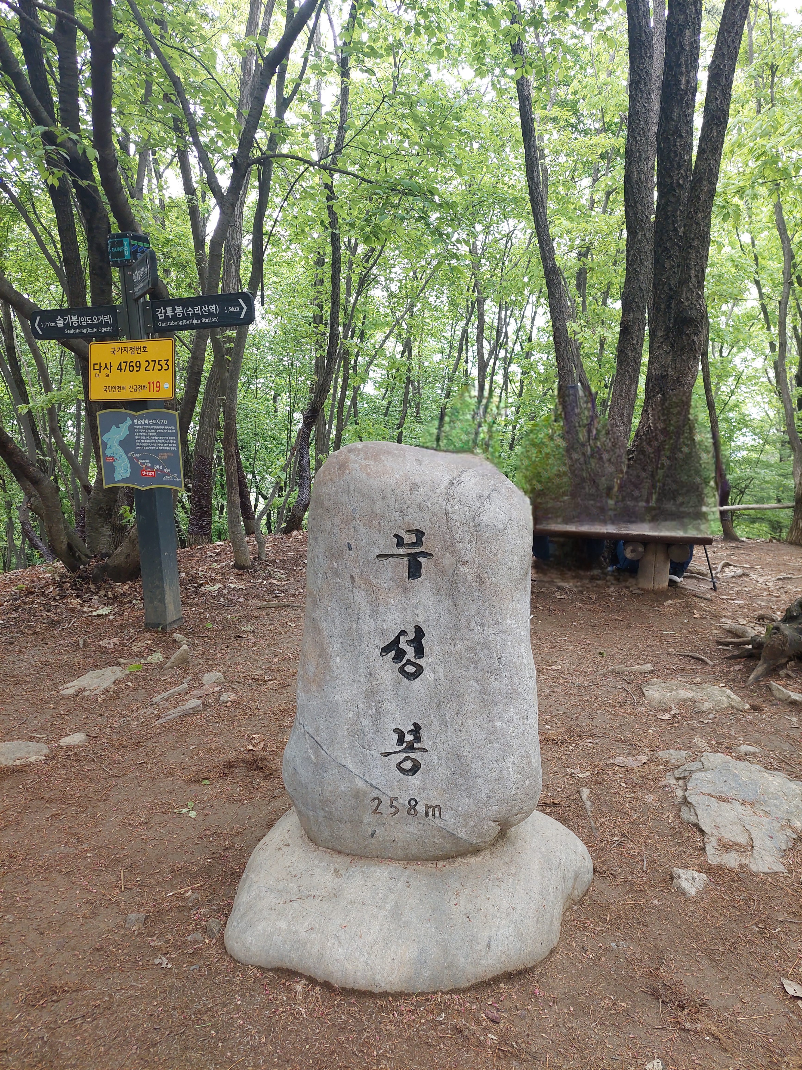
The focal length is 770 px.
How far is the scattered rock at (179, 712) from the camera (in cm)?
351.9
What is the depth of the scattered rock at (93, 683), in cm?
395.9
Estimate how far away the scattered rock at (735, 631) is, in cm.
454.1
